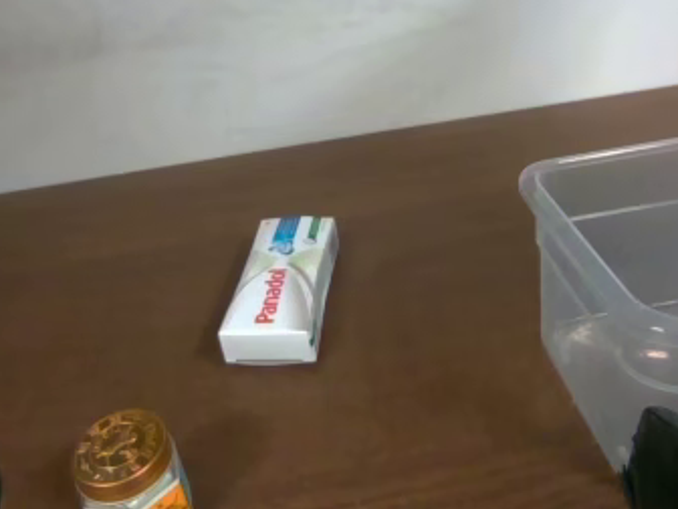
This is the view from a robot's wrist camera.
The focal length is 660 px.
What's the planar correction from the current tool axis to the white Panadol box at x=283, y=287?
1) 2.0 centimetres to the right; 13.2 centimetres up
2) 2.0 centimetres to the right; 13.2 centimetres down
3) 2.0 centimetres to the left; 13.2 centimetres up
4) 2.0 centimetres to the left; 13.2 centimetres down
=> 4) 2.0 centimetres to the left; 13.2 centimetres down
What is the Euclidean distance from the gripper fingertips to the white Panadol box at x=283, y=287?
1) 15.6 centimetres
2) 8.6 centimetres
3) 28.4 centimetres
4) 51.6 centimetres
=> 3) 28.4 centimetres
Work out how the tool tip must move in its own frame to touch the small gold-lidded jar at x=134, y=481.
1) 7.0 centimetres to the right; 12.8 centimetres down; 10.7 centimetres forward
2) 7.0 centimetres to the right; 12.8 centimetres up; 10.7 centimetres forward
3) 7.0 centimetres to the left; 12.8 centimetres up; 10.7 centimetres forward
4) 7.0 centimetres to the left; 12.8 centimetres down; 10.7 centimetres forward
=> 4) 7.0 centimetres to the left; 12.8 centimetres down; 10.7 centimetres forward
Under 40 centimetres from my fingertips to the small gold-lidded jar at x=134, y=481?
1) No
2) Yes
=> 2) Yes
